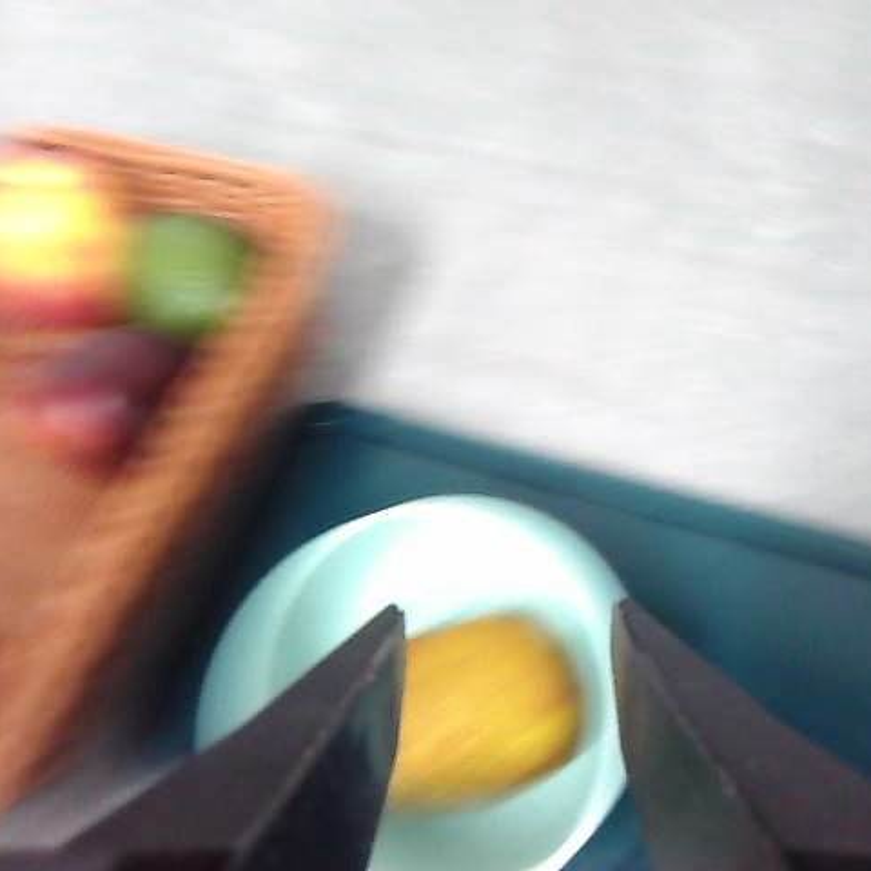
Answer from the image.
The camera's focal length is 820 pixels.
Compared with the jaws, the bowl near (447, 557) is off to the left.
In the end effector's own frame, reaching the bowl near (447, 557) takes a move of 2.0 cm to the left, 6.7 cm down and 13.8 cm forward.
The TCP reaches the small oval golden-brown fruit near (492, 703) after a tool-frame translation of 0.4 cm to the left, 9.3 cm down and 9.7 cm forward.
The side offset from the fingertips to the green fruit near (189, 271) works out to 12.2 cm to the left.
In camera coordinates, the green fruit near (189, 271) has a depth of 31.6 cm.
